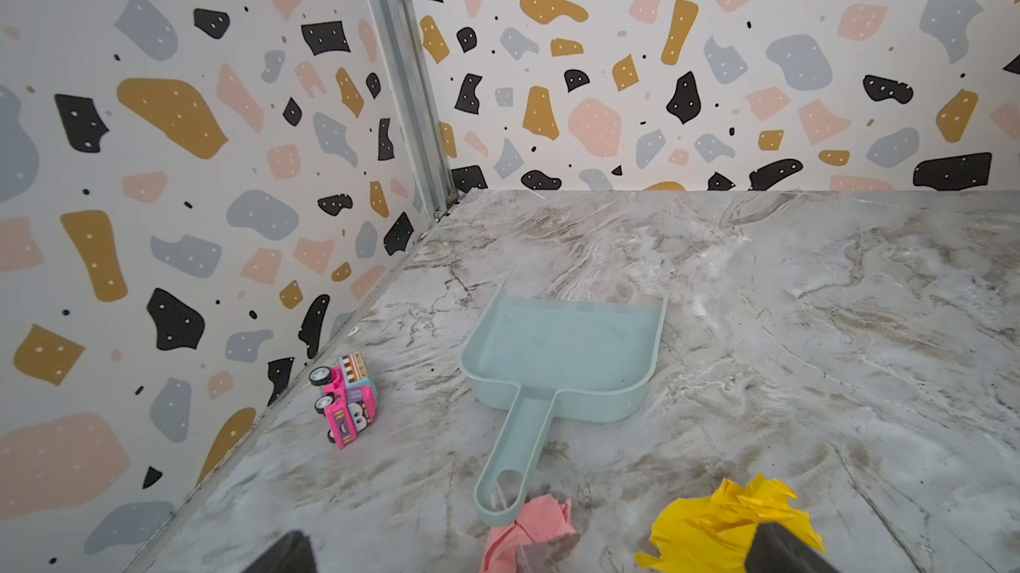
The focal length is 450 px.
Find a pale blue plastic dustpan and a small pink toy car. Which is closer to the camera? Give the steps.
Pale blue plastic dustpan: pixel (553, 359), depth: about 29.6 cm
Small pink toy car: pixel (347, 403), depth: about 25.8 cm
Comparison: 25.8 < 29.6
Answer: small pink toy car
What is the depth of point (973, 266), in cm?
31.4
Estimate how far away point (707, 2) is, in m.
0.395
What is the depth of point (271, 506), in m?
0.242
